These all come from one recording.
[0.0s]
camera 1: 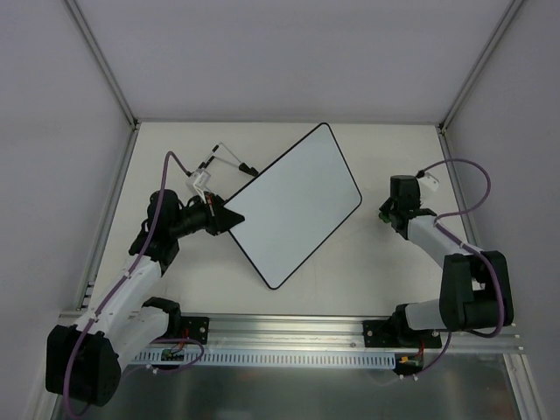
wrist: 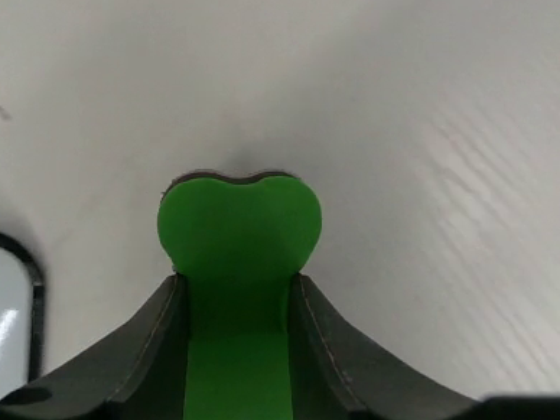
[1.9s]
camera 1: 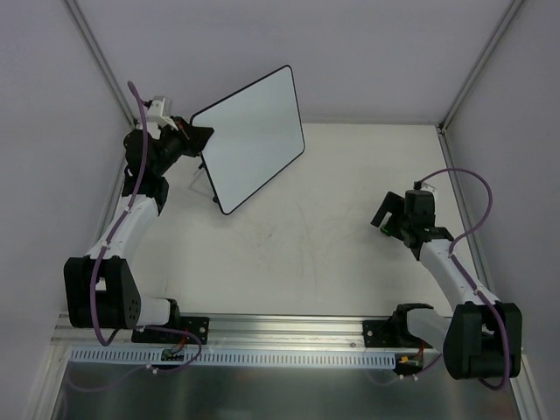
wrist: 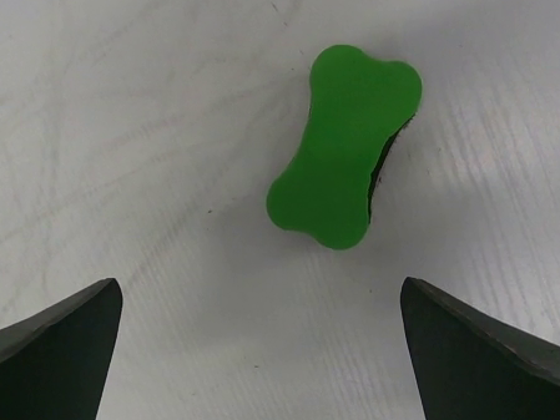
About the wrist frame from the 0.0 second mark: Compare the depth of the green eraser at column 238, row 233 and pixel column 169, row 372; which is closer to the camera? pixel column 169, row 372
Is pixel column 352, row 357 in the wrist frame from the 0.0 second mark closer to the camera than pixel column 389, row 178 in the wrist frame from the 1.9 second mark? Yes.
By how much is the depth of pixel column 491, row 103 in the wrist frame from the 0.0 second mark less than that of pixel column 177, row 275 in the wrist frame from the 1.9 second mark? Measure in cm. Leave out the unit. 3.0
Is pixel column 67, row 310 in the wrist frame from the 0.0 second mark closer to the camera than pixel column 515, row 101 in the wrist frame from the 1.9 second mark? No.
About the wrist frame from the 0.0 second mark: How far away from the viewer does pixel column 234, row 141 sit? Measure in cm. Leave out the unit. 20.4
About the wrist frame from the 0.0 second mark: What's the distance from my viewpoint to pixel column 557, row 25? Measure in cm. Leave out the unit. 18.9
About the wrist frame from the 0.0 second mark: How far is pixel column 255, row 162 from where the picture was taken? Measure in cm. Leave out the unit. 20.2
